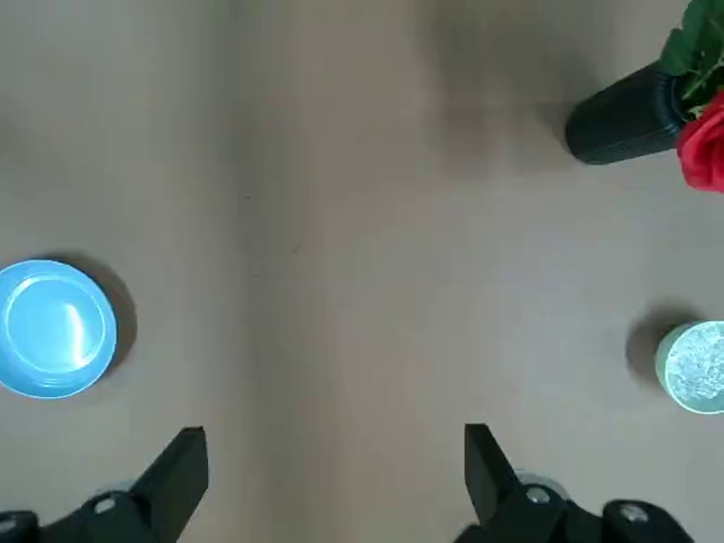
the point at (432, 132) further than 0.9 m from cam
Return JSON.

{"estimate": false}

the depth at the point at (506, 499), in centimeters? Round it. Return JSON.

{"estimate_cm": 10}

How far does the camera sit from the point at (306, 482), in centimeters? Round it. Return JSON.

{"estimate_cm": 67}

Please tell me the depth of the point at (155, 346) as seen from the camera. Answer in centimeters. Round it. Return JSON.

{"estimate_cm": 64}

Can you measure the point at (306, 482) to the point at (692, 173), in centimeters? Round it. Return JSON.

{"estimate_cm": 62}

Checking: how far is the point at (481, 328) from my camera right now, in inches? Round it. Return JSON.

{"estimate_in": 26}

